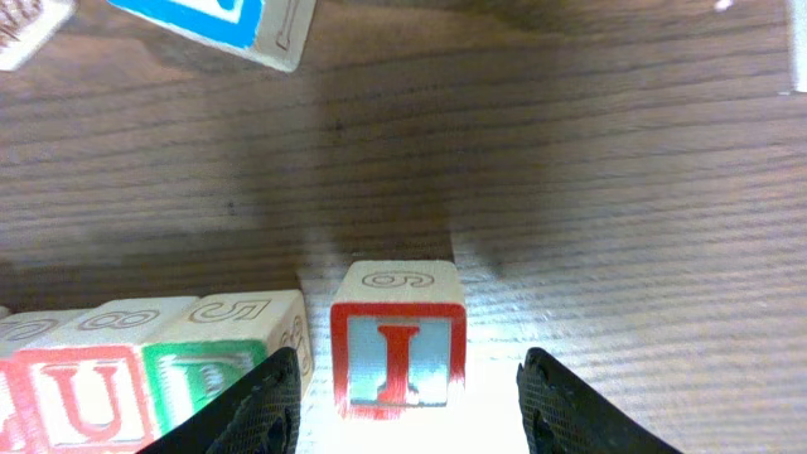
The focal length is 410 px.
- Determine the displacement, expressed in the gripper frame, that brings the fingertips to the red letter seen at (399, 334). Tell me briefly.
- Should be 0.1 centimetres to the left, 1.2 centimetres up and 0.1 centimetres back.
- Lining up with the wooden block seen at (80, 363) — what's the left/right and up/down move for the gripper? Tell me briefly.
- That's 7.5 centimetres to the left and 0.2 centimetres up.
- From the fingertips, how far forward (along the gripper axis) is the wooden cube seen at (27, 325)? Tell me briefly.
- Still 1.8 centimetres.
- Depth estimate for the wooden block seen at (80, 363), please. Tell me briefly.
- Its depth is about 9.4 centimetres.
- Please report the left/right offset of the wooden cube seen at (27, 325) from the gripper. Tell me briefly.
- 10.4 centimetres to the left, approximately.
